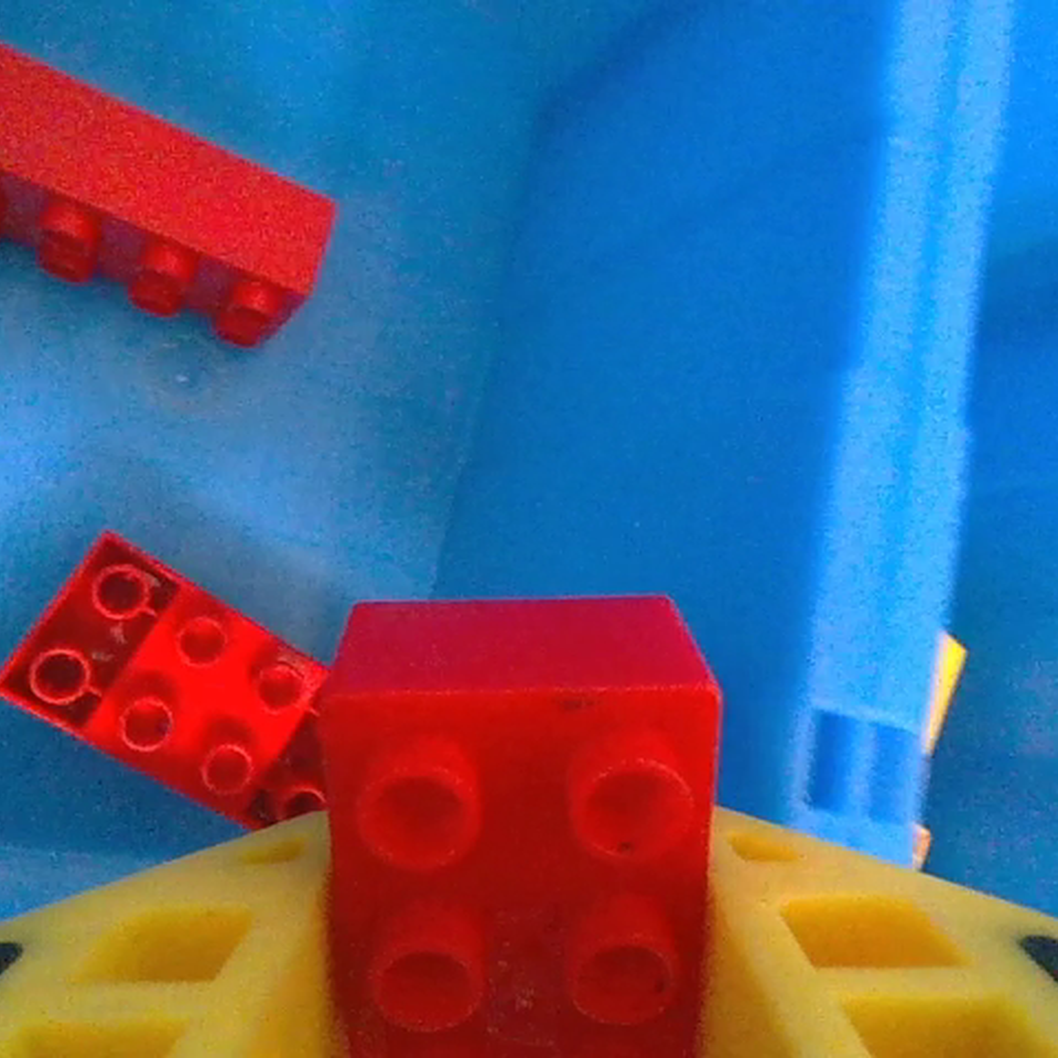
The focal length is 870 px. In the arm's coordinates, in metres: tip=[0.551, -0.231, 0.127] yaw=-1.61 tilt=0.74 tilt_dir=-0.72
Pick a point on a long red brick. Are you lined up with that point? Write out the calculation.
Long red brick: pixel (117, 186)
Where the gripper would land if it went straight down: (512, 855)
Error right in the image ≈ -0.038 m
Error up in the image ≈ 0.097 m
Image right, in the arm's axes = (cos(yaw), sin(yaw)) = (cos(-1.61), sin(-1.61)) = (-0.039, -0.999)
Image up, in the arm's axes = (-sin(yaw), cos(yaw)) = (0.999, -0.039)
Move = error right · image right + error up · image up = -0.038 · (-0.039, -0.999) + 0.097 · (0.999, -0.039) = (0.098, 0.034) m
New position = tip + move = (0.551, -0.231) + (0.098, 0.034) = (0.649, -0.197) m
Distance to move = √(0.098² + 0.034²) = 0.104 m
Lined up (within 0.02 m)? 0.104 ≥ 0.02, so no
